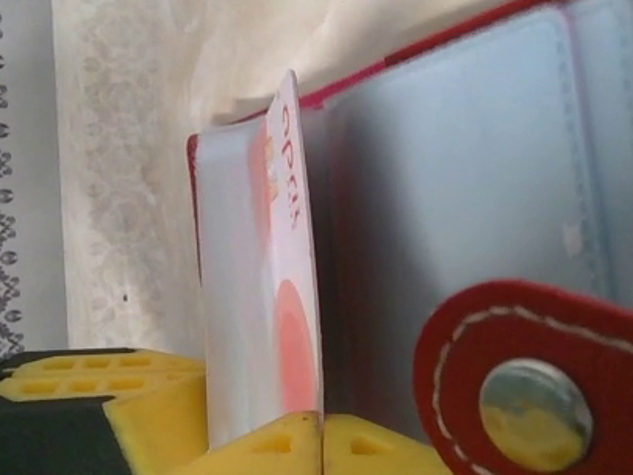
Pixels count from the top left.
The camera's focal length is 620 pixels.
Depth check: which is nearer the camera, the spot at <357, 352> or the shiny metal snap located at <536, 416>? the shiny metal snap located at <536, 416>
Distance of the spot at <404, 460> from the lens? 7.6 cm
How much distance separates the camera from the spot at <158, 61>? 23.4 cm
